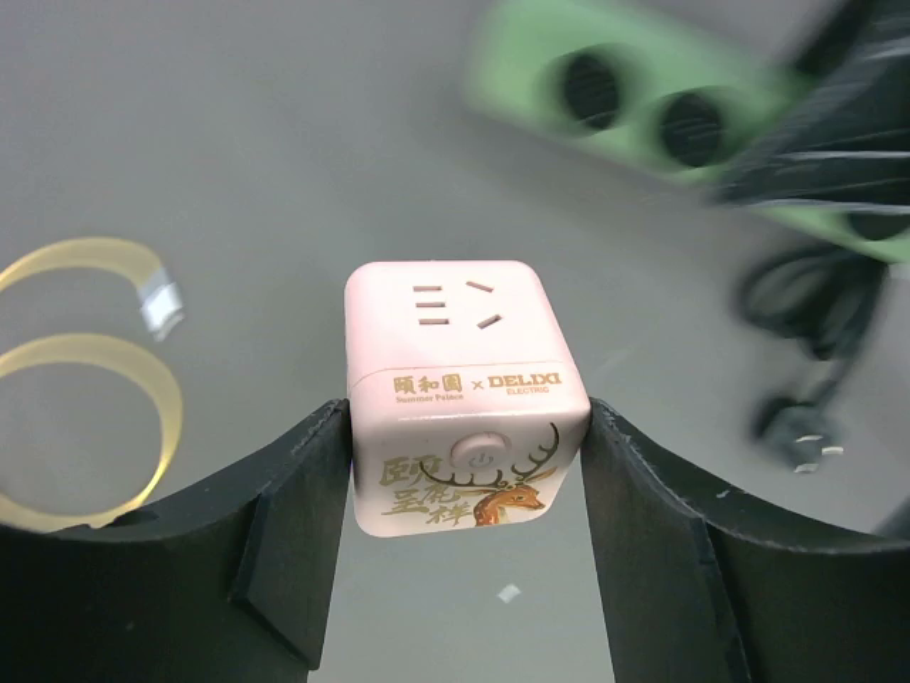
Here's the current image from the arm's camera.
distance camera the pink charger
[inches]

4.7 inches

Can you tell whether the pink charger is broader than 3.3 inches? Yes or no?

no

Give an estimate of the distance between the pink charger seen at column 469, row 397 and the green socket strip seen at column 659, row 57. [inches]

7.0 inches

